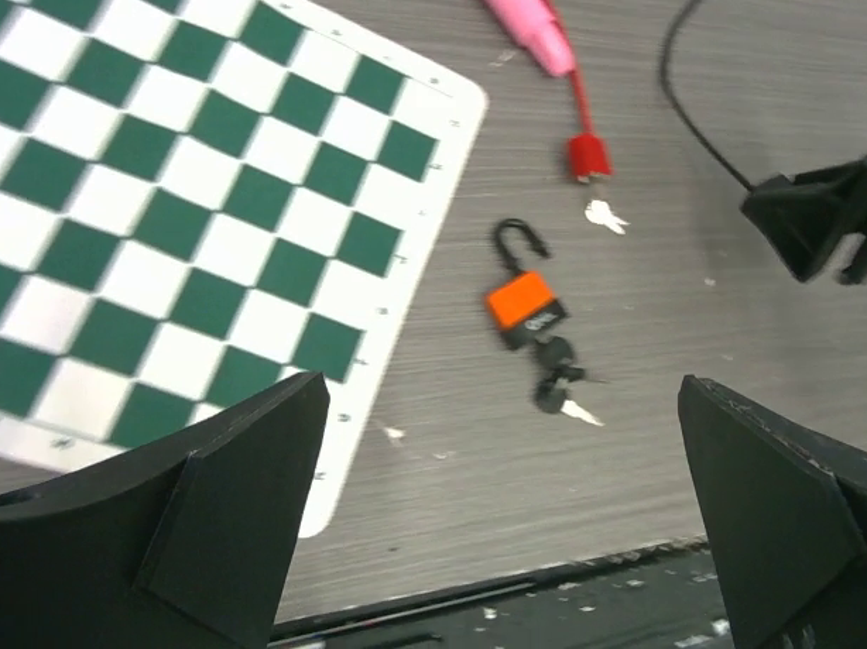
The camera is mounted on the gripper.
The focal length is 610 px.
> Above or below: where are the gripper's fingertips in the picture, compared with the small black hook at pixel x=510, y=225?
In the picture, the gripper's fingertips are below the small black hook at pixel x=510, y=225.
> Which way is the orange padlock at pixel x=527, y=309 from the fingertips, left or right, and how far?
Relative to the jaws, the side-to-side position of the orange padlock at pixel x=527, y=309 is 1.4 cm right.
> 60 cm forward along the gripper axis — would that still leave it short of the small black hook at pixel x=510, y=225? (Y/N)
N
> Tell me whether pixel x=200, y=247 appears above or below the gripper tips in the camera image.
Pixel x=200, y=247 appears above the gripper tips in the camera image.
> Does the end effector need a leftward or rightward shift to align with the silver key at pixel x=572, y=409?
The side of the gripper that the silver key at pixel x=572, y=409 is on is the right.
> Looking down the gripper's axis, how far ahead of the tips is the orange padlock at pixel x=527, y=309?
Along the tool axis, the orange padlock at pixel x=527, y=309 sits beyond the tool tip by 18.4 cm.
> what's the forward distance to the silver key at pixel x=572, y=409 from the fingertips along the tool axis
Only counting the approach direction, the silver key at pixel x=572, y=409 is forward of the fingertip plane by 14.4 cm.
